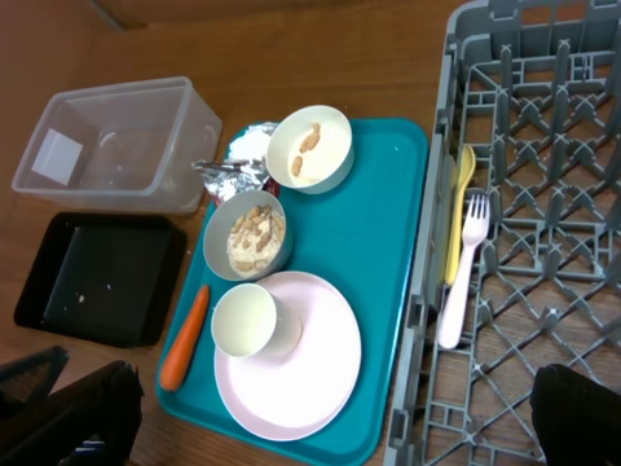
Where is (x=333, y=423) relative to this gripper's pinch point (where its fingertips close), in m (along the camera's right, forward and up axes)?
(0.019, 0.353, -0.170)

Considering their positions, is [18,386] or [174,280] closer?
[18,386]

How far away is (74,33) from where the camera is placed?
0.921 m

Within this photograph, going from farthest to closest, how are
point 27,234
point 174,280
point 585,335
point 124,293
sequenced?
point 27,234
point 124,293
point 174,280
point 585,335

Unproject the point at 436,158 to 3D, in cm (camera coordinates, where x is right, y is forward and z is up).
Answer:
(12.1, 39.4, 7.1)

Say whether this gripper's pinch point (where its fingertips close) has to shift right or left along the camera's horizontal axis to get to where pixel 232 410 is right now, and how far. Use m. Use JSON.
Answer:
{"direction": "left", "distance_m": 0.093}

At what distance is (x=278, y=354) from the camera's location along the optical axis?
46.6cm

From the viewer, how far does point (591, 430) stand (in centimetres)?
7.2

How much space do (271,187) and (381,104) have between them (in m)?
0.188

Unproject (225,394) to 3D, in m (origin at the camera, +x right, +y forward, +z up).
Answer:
(-0.098, 0.497, -0.188)

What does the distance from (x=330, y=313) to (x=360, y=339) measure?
5.1 centimetres

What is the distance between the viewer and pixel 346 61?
2.043 feet

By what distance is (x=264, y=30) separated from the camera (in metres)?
0.726

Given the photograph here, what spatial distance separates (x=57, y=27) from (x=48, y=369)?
32.36 inches

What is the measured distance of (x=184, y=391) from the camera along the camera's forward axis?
541mm

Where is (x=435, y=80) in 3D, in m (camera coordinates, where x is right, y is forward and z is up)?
(0.166, 0.545, 0.202)

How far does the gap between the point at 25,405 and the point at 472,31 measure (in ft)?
1.828

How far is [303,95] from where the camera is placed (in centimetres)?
63.5

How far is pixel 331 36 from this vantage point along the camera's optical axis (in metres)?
0.653

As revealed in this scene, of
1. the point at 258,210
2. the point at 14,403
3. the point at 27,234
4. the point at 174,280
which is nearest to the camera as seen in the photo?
the point at 14,403

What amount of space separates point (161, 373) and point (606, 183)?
54.5cm

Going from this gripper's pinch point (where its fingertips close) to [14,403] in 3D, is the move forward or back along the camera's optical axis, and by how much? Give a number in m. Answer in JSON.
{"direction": "forward", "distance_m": 0.247}

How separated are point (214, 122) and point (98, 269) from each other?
0.298m

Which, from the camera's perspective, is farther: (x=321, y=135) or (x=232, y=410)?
(x=321, y=135)

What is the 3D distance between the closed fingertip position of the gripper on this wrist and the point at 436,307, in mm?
333

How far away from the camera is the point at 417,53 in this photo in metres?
0.573

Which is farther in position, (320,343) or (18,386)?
(320,343)
